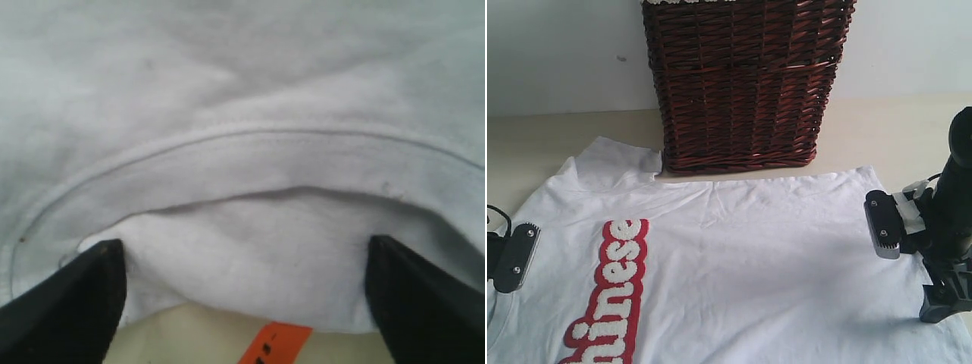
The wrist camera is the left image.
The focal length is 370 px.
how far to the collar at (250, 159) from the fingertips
3.6 cm

